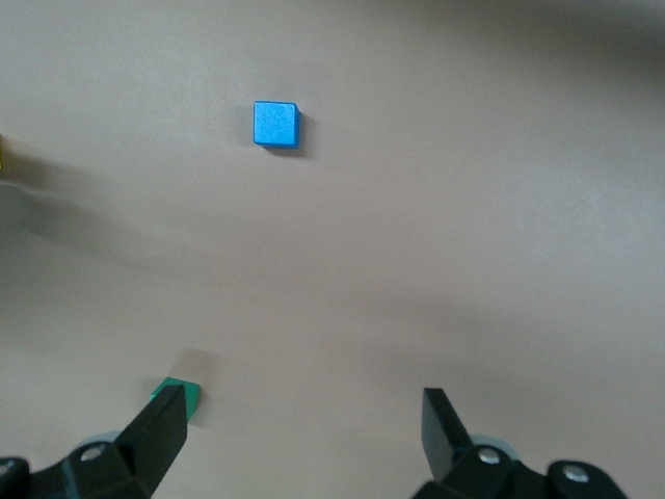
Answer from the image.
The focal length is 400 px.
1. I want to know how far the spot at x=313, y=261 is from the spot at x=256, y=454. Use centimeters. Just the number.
31.1
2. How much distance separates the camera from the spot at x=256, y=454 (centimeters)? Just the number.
60.2
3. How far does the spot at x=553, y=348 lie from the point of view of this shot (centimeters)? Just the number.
56.3
